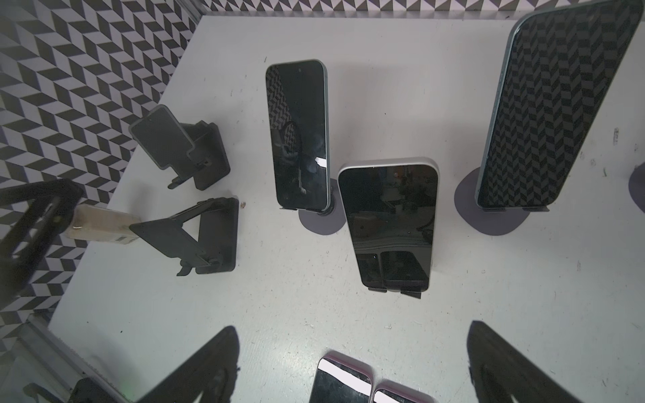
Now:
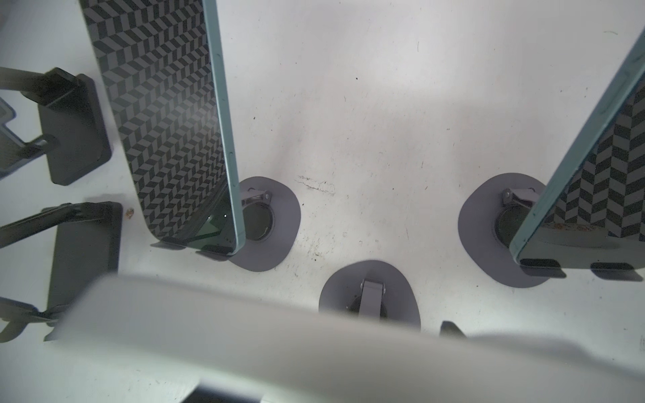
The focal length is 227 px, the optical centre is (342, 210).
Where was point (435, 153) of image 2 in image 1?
[438, 156]
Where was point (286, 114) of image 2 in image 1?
[339, 138]
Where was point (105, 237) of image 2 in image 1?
[230, 219]
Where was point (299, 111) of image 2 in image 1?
[348, 136]
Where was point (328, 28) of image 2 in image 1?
[364, 84]
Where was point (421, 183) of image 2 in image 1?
hidden
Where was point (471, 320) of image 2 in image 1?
[465, 257]
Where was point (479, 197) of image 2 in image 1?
[467, 181]
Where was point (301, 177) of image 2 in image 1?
hidden
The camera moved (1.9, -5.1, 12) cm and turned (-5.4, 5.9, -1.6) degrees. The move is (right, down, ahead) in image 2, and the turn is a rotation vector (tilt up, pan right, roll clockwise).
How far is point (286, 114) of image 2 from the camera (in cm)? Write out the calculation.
In image 1: (339, 138)
Lens distortion: small
Without the rotation = (339, 138) rotated by (5.4, -5.9, 1.6) degrees = (317, 113)
Disparity in x = 317 - 286 = 31 px
Pixels from centre = 317 - 342 = -25 px
Depth = (focal length × move right - pixels from centre × move ahead) / disparity = (227 × 1.9 - (-25) × 12) / 31 = (431.3 - (-300)) / 31 = 731.3 / 31 = 23.6 cm
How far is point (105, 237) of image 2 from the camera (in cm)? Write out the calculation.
In image 1: (230, 219)
Lens distortion: small
Without the rotation = (230, 219) rotated by (5.4, -5.9, 1.6) degrees = (199, 194)
Disparity in x = 199 - 105 = 94 px
Pixels from centre = 199 - 342 = -143 px
Depth = (focal length × move right - pixels from centre × move ahead) / disparity = (227 × 1.9 - (-143) × 12) / 94 = (431.3 - (-1716)) / 94 = 2147.3 / 94 = 22.8 cm
